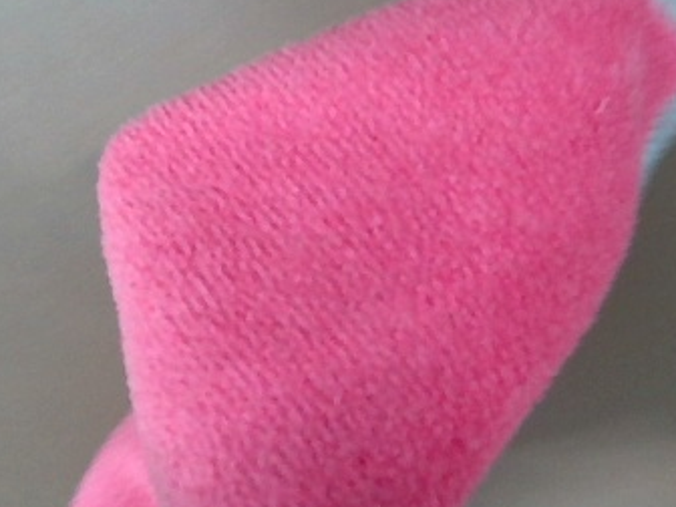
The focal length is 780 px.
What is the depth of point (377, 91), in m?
0.12
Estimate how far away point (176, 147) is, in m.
0.12
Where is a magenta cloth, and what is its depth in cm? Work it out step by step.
Position in the image: (371, 234)
Opposite edges: (119, 135), (519, 419)
Size in the image = √((519 − 119)² + (419 − 135)²) = 491 px
Physical size ≈ 7.9 cm
Distance = focal length × physical size ÷ size in the image = 780 × 7.9 ÷ 491 = 12.5 cm
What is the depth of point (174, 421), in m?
0.11
